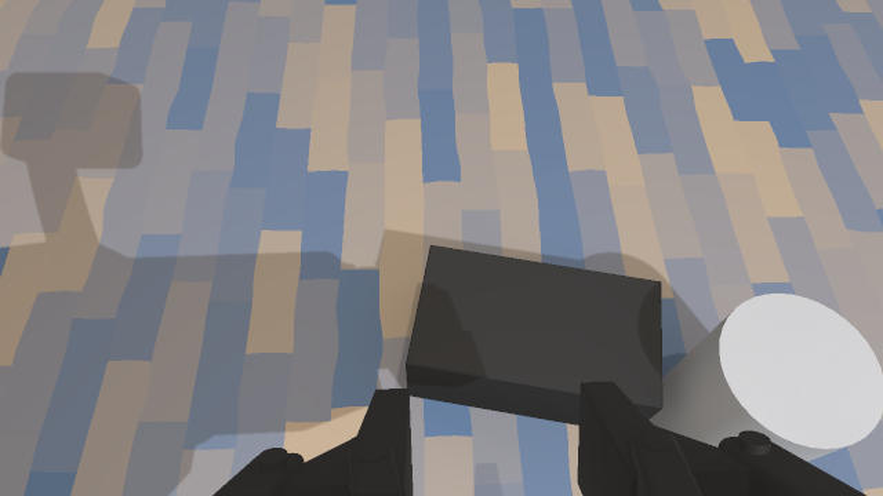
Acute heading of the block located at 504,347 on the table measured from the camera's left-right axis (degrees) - 10 deg
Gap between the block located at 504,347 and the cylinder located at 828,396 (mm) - 7 millimeters
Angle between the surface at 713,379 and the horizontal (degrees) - 90 deg
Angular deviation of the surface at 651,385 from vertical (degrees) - 90 deg
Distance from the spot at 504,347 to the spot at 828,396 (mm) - 90 millimeters
